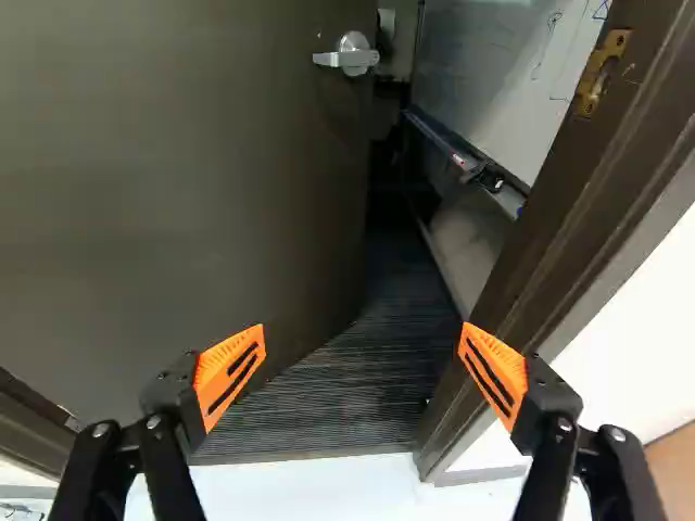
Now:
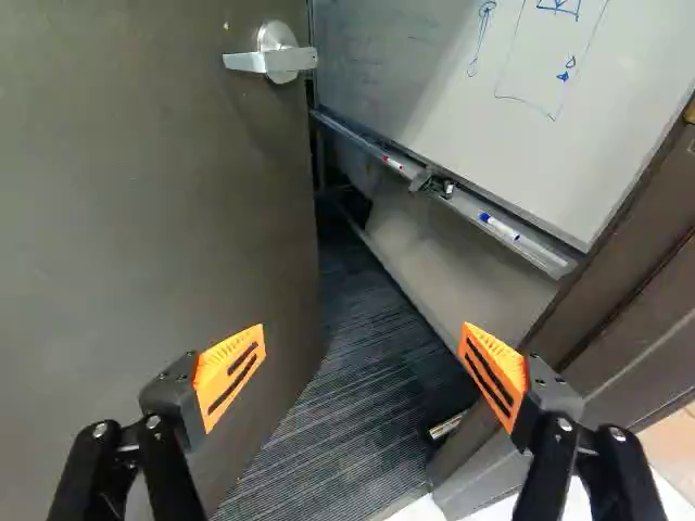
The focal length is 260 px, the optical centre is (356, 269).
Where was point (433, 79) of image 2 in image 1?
[504, 82]
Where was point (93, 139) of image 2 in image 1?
[231, 98]
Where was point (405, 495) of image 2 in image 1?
[389, 444]
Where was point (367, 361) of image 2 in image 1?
[393, 335]
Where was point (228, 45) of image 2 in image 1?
[319, 48]
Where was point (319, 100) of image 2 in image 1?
[413, 100]
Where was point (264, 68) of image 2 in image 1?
[337, 63]
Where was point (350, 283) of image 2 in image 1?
[399, 268]
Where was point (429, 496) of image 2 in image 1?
[410, 454]
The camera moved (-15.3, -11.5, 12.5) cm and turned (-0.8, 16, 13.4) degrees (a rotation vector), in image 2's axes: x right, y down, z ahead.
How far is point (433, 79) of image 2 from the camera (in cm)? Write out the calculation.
Match in image 1: (504, 82)
Lens distortion: small
Corrected for the turn = (504, 82) rotated by (0.8, -16, -13.4) degrees = (379, 74)
Shift in x = 379 - 433 = -54 px
Pixels from centre = 379 - 356 = 23 px
Depth = (focal length * move right - pixels from centre * move ahead) / shift = (260 * (-15.3) - 23 * 12.5) / (-54) = (-3978 - 287.5) / (-54) = -4265.5 / (-54) = 79.0 cm
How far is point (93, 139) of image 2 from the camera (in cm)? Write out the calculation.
Match in image 1: (231, 98)
Lens distortion: small
Corrected for the turn = (231, 98) rotated by (0.8, -16, -13.4) degrees = (72, 103)
Shift in y = 103 - 139 = -36 px
Pixels from centre = 103 - 269 = -166 px
Depth = (focal length * move down - pixels from centre * move ahead) / shift = (260 * (-11.5) - (-166) * 12.5) / (-36) = (-2990 - (-2075)) / (-36) = -915 / (-36) = 25.4 cm
